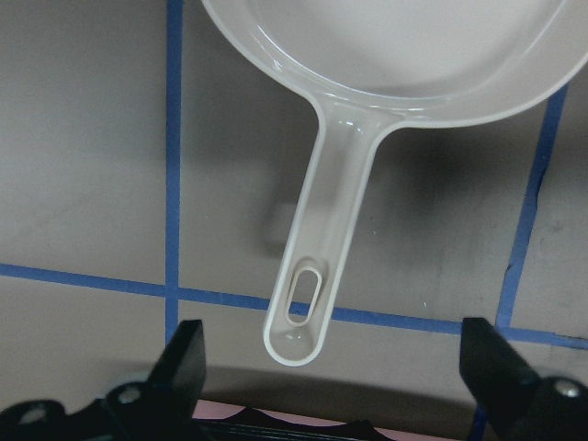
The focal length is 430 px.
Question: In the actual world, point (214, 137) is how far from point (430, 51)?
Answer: 0.145 m.

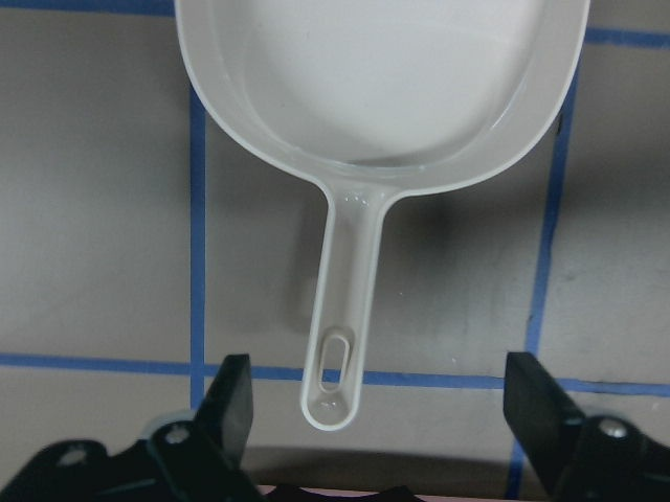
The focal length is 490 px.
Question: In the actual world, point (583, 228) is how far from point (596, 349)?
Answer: 0.090 m.

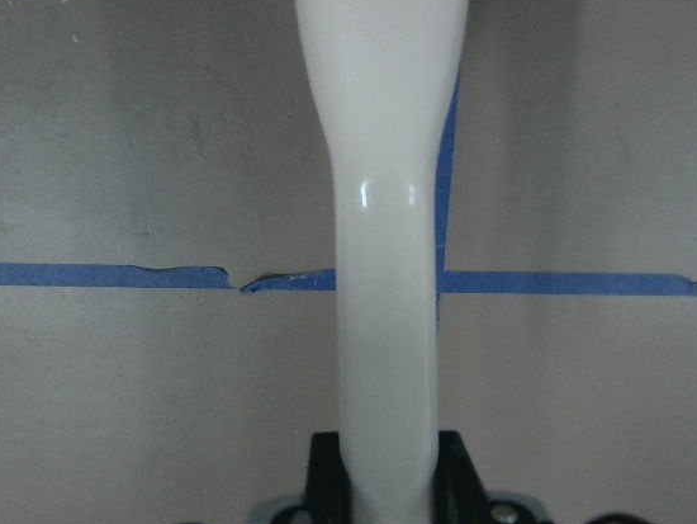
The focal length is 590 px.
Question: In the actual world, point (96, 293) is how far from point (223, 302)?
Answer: 0.053 m.

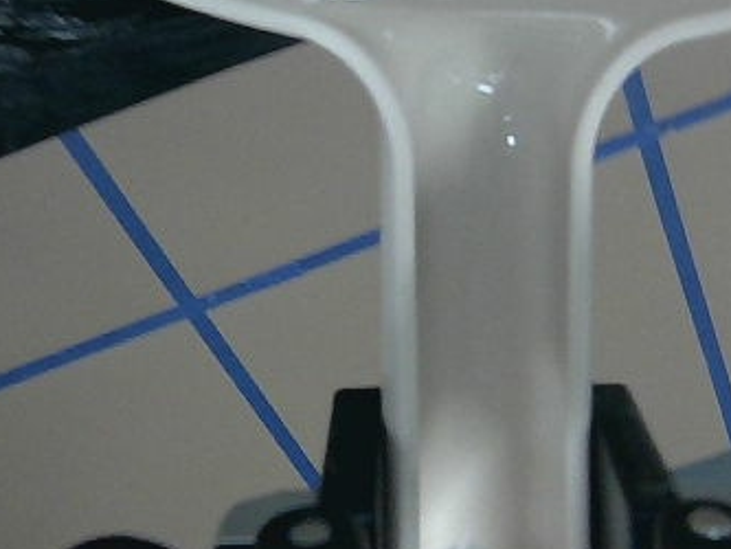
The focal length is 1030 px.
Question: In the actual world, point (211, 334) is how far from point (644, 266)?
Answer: 0.223 m.

